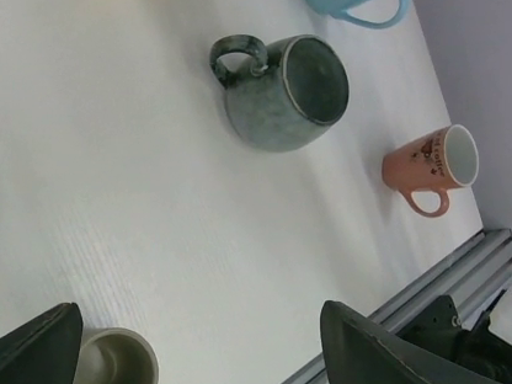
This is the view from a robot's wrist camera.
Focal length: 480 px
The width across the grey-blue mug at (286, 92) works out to 111 mm.
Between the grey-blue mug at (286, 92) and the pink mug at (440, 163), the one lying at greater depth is the pink mug.
